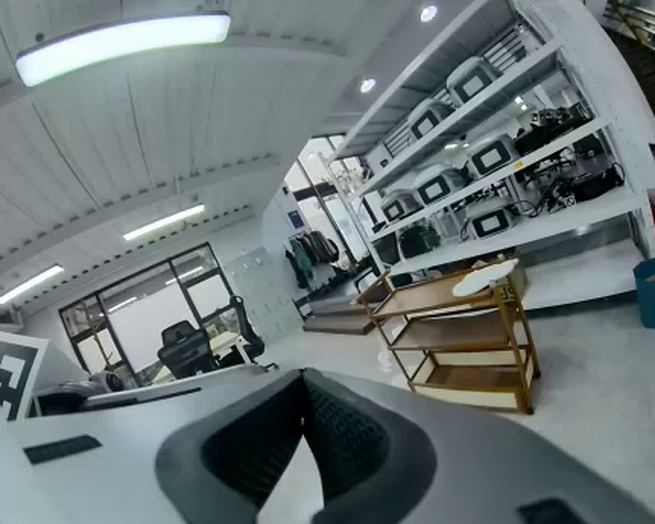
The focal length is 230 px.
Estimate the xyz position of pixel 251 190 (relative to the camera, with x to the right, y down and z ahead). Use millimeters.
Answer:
(-1463, -1398, 4203)

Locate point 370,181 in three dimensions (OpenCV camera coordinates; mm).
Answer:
(357, -661, 1834)

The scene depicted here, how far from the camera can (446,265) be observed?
177.2cm

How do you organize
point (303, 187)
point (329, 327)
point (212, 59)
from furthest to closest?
1. point (303, 187)
2. point (329, 327)
3. point (212, 59)

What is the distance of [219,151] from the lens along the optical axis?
2563 mm

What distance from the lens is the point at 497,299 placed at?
0.737m

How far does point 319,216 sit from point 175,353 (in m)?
4.928

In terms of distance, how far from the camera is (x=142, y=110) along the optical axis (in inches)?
53.64

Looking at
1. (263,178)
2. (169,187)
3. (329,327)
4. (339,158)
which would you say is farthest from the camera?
(263,178)

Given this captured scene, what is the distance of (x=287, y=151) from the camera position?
10.648ft

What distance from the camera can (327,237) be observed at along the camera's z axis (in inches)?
228.41

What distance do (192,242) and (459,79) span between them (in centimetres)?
477.7

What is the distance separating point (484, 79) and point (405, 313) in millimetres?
1405

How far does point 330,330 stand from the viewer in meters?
3.302

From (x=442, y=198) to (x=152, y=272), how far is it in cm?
487.8

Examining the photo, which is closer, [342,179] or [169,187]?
[342,179]

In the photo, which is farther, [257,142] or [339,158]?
[257,142]

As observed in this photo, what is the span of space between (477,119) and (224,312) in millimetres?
4859

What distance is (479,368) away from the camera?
1188mm

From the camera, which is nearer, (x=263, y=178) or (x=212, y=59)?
(x=212, y=59)

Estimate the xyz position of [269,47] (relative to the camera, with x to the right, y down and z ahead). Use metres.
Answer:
(-0.415, -1.692, 1.381)

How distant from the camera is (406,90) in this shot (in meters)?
1.445

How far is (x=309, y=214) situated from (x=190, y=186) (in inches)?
137.59
